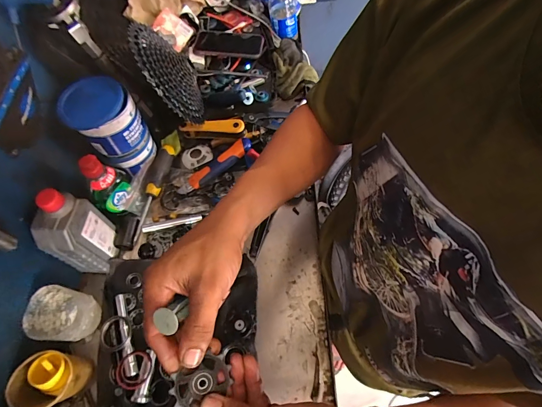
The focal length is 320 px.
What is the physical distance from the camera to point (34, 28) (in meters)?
0.453

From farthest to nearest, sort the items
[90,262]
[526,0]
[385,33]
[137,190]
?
[137,190] > [90,262] > [385,33] > [526,0]

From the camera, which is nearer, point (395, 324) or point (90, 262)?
point (395, 324)

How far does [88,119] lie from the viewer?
1.618 ft

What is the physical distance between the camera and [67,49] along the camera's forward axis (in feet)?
1.632

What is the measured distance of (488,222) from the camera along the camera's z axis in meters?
0.198

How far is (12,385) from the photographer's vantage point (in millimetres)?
411

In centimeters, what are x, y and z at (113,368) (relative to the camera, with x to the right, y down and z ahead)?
(-23.8, 25.1, 49.0)

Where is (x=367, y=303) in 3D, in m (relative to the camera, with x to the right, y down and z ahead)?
(0.119, 0.124, 0.389)

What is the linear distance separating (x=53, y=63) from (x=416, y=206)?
0.563m

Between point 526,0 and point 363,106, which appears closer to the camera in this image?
point 526,0

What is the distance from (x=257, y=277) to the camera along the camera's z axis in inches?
21.77

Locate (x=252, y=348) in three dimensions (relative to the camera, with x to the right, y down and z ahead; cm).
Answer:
(-2.8, 22.4, 49.4)

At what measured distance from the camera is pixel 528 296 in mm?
188

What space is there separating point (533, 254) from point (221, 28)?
2.653 feet

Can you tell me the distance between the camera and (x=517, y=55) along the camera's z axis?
163 mm

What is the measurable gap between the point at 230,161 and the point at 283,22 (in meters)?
0.377

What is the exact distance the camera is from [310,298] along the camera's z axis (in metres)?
0.534

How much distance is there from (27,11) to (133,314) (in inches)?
18.09

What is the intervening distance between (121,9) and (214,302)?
702mm

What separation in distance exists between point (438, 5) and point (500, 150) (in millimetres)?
105

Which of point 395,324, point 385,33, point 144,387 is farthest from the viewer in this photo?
point 144,387

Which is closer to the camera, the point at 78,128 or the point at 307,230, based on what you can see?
the point at 78,128
